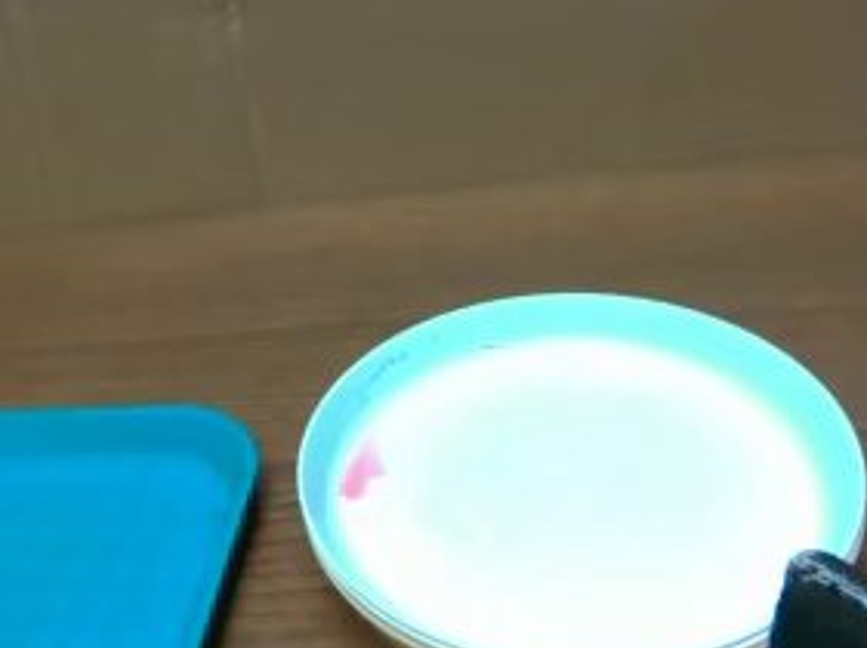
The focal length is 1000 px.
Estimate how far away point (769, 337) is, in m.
0.421
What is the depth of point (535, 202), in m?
0.579
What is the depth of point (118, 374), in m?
0.495
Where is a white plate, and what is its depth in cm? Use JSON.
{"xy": [581, 461], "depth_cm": 36.5}
